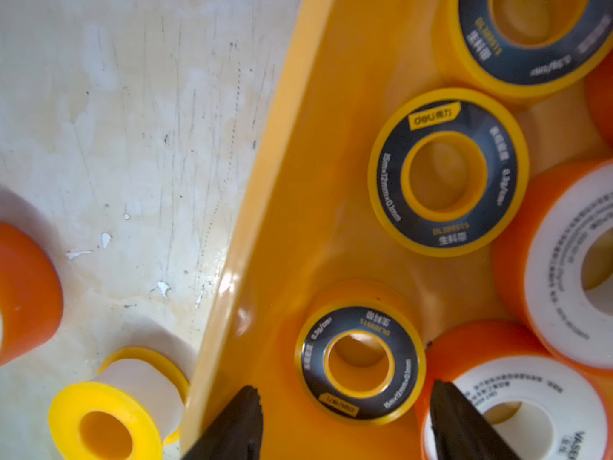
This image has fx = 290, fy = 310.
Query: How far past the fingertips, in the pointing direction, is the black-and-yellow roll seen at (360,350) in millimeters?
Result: 37 mm.
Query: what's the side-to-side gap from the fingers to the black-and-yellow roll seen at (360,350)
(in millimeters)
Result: It comes to 6 mm right.
